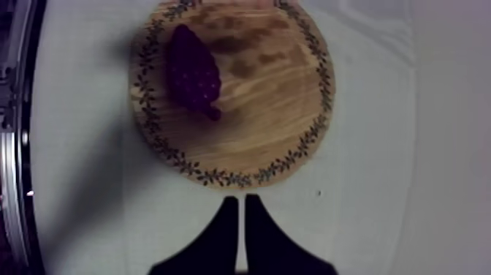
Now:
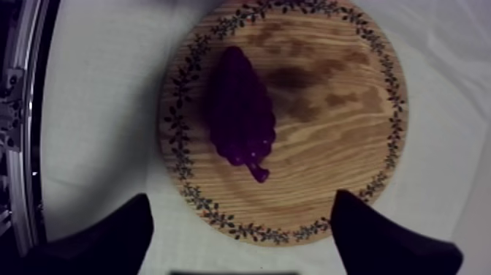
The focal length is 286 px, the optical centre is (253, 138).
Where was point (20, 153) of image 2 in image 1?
[12, 134]
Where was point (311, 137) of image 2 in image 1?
[252, 89]
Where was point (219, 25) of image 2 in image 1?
[169, 11]
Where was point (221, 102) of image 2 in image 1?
[176, 60]
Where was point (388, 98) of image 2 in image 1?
[311, 52]
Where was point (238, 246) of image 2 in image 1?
[208, 195]
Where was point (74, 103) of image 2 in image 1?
[59, 83]
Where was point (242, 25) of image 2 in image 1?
[186, 10]
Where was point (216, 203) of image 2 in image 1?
[183, 152]
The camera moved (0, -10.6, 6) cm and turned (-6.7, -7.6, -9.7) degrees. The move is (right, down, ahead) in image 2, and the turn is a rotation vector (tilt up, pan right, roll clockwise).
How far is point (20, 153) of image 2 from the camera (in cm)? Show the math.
Match in image 1: (12, 134)
Lens distortion: too large to triangulate
Depth by eye ≈ 24.7 cm
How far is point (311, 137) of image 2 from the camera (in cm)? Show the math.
Match in image 1: (252, 89)
Lens distortion: small
With the camera's turn undone = (252, 89) rotated by (6.7, 7.6, 9.7) degrees = (302, 57)
Disparity in y = 57 - 137 = -80 px
Pixels from centre = 57 - 138 = -81 px
Depth = (focal length · move down - pixels from centre · move ahead) / disparity = (286 · (-10.6) - (-81) · 6) / (-80) = (-3031.6 - (-486)) / (-80) = -2545.6 / (-80) = 31.8 cm
